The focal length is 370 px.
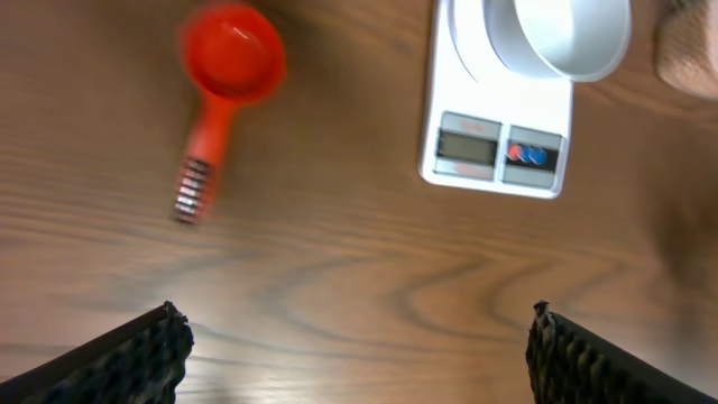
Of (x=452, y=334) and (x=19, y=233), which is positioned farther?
(x=452, y=334)

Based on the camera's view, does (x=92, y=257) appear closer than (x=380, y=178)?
Yes

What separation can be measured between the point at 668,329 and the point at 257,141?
52.1 centimetres

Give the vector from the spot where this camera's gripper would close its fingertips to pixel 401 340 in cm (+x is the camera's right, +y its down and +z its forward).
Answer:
(3.5, 8.8, 22.5)

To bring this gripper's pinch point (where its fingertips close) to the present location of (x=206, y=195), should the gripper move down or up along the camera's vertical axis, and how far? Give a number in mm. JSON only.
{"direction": "up", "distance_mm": 38}

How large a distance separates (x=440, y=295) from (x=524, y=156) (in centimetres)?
15.3

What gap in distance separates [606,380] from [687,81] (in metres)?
0.504

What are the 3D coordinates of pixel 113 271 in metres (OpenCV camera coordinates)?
(-0.171, 0.047, 0.248)

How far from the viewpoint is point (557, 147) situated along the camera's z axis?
35.5cm

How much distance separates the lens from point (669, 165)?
1.451 feet

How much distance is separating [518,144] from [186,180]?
0.935 ft

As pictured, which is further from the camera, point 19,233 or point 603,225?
point 603,225

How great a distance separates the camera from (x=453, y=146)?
0.318 meters

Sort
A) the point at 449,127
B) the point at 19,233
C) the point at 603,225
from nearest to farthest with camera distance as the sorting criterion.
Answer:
the point at 19,233 < the point at 449,127 < the point at 603,225

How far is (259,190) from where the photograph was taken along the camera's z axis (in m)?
0.281

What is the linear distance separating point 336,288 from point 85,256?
7.01 inches

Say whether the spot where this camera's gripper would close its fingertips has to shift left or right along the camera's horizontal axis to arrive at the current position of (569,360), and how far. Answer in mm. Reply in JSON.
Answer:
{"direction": "right", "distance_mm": 49}

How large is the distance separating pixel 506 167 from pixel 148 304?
1.035ft

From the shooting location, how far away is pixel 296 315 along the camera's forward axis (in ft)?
0.951

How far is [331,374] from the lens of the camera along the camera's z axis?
0.299 metres

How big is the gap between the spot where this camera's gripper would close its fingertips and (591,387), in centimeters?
5.3

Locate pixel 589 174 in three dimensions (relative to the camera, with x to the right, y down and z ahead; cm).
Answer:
(25.0, -3.0, 39.8)

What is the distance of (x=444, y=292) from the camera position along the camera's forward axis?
0.335m

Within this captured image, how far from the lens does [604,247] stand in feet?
1.325

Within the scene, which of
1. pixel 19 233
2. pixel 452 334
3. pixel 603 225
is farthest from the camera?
pixel 603 225

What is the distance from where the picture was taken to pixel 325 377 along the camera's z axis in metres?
0.298

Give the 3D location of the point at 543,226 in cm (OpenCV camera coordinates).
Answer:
(18.8, 2.5, 37.5)
